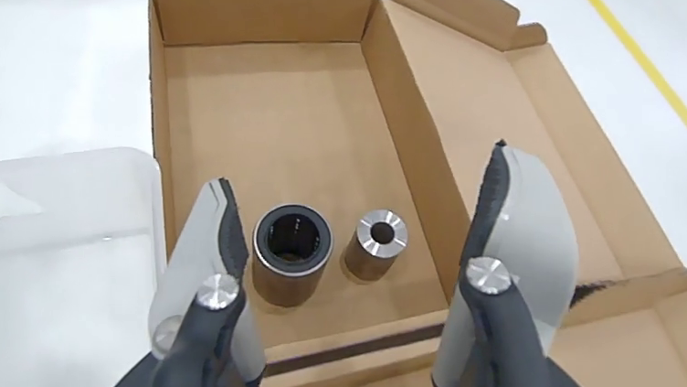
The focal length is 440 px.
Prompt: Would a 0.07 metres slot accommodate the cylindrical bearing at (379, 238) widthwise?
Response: yes

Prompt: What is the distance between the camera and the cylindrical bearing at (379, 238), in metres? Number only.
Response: 0.333

